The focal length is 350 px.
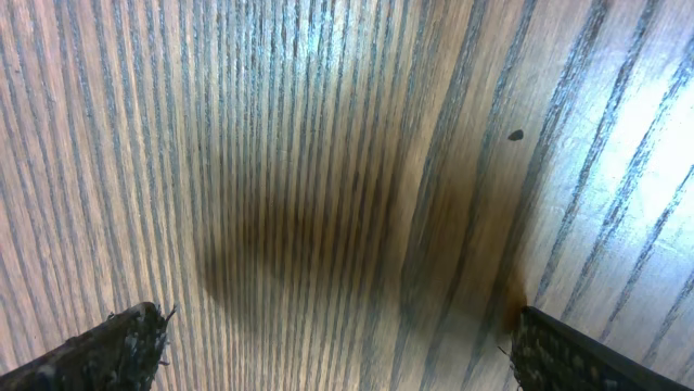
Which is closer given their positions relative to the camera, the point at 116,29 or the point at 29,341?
the point at 116,29

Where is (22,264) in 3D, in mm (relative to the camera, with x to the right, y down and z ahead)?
(-123, 27, 133)

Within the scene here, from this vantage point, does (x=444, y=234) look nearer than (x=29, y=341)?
Yes

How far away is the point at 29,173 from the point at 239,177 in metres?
0.075

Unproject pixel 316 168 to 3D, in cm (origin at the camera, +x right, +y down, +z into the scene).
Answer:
(-0.7, -0.7, 9.3)

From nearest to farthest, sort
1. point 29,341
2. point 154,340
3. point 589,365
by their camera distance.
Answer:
point 589,365 → point 154,340 → point 29,341

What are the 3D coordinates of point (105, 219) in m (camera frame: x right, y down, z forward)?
(-0.079, 0.009, 0.115)

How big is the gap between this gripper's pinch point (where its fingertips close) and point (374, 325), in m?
0.018

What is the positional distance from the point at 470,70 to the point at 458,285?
0.185ft

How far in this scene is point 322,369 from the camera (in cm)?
12.1

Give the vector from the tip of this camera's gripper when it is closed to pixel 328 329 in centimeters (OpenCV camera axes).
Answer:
(-0.5, 0.9, 1.9)

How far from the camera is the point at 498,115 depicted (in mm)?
79

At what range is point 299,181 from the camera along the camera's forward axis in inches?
3.75

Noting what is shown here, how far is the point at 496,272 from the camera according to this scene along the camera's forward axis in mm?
94

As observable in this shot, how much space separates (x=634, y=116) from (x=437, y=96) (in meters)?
0.041

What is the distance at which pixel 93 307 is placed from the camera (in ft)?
0.440

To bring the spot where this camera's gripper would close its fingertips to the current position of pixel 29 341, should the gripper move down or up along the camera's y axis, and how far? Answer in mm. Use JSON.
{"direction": "down", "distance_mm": 29}

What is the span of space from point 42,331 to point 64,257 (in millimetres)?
47

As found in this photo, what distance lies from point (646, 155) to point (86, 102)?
0.143 m

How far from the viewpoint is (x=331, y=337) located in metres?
0.114

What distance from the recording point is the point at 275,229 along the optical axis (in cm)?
10.3

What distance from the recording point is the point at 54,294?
0.136 metres

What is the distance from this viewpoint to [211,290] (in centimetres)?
11.7

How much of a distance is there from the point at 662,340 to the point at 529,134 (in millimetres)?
68

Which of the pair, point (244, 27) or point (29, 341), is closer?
point (244, 27)

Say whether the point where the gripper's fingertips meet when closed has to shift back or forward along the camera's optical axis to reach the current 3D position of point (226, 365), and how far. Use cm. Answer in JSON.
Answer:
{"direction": "forward", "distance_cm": 3.6}

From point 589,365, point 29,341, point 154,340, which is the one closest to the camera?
point 589,365
